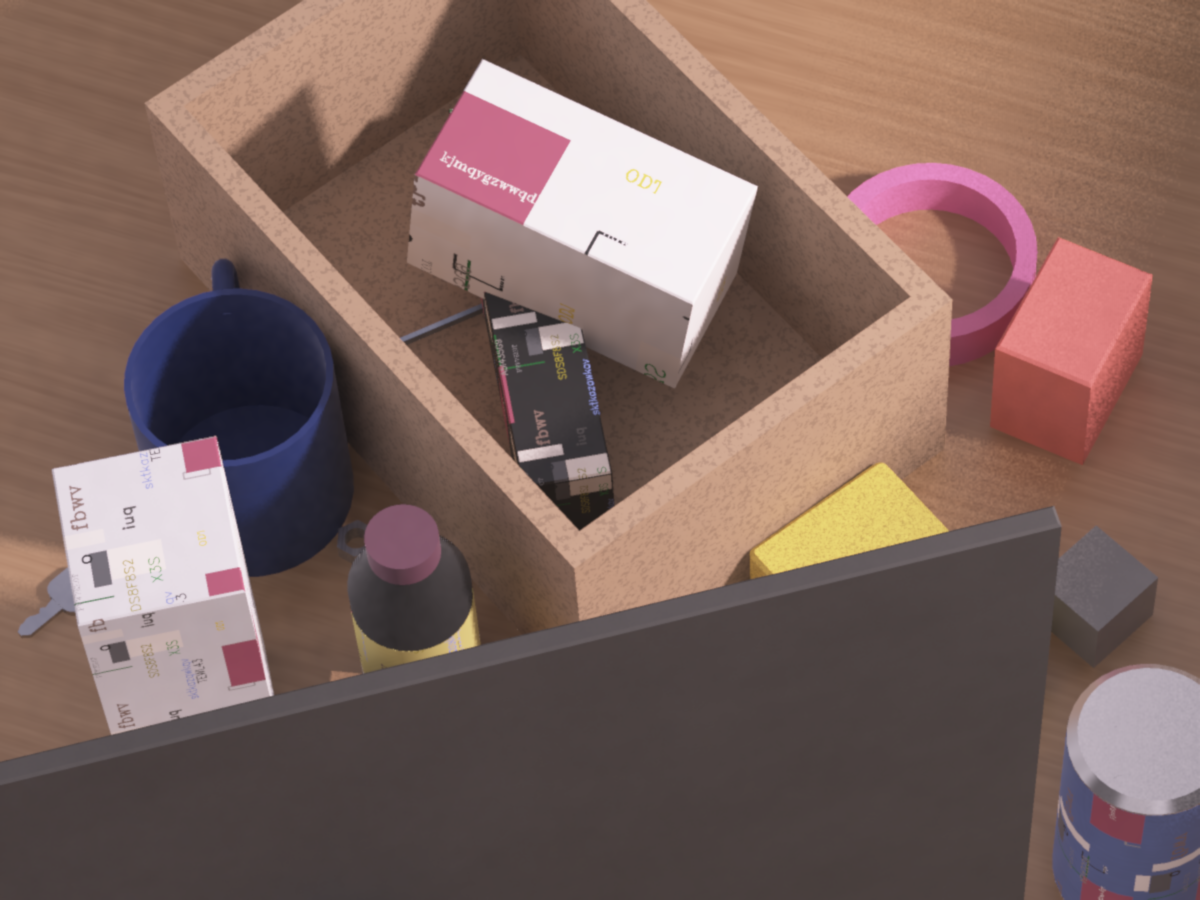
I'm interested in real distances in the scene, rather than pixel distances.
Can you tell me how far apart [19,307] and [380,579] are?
0.964ft

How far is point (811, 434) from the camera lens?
5.774ft

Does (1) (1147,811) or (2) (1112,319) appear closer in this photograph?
(1) (1147,811)

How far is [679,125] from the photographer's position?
73.39 inches

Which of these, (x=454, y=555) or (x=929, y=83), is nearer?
(x=454, y=555)

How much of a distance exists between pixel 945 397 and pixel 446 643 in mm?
249

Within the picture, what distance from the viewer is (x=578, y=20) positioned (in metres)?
1.891

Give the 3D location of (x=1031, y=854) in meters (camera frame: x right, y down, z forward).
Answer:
(0.179, 0.168, 1.758)

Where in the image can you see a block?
(1070, 350)

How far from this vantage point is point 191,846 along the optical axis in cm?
136.9

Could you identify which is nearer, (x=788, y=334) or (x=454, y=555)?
(x=454, y=555)

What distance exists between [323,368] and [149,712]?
190mm

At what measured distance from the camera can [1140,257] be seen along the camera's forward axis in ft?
6.262

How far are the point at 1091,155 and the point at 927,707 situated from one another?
57.7 cm

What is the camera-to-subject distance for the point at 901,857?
151.3 cm

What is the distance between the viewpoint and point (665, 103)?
6.111 feet

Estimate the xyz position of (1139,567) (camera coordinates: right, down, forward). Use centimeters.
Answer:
(22.8, 5.0, 178.9)

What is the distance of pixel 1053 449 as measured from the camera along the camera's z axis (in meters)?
1.854
